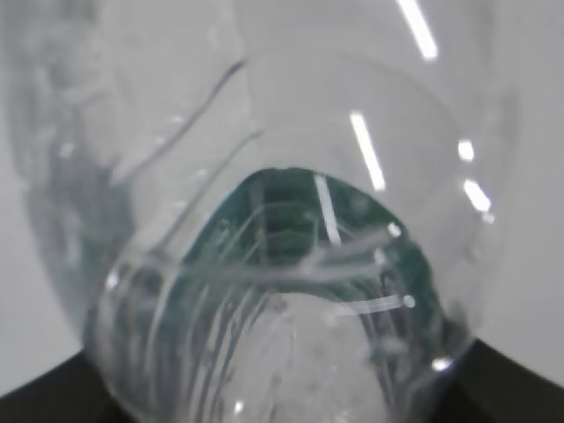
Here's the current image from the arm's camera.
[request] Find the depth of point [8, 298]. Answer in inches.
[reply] Approximately 13.2 inches.
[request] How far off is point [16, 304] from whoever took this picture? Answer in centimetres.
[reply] Estimated at 33.6 centimetres.
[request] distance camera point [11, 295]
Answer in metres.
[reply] It's about 0.336 metres away.
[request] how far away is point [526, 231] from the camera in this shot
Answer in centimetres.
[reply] Depth: 26.7 centimetres.
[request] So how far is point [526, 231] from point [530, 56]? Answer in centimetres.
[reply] Looks like 13.6 centimetres.
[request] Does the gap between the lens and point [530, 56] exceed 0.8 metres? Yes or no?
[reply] no
